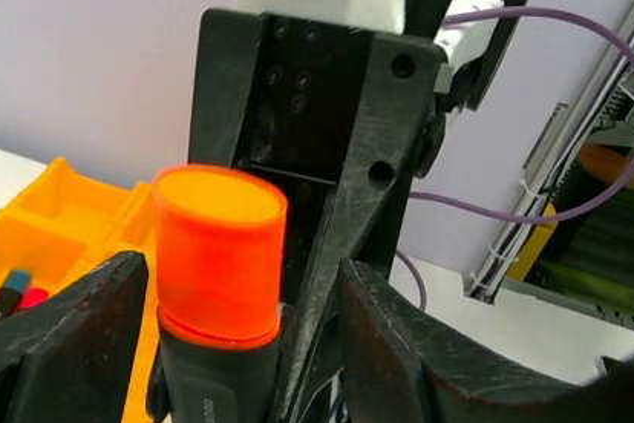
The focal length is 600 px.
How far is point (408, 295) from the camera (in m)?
0.85
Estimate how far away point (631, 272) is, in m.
3.06
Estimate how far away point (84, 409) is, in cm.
10.4
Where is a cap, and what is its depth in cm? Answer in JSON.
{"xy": [219, 226], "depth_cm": 10.7}
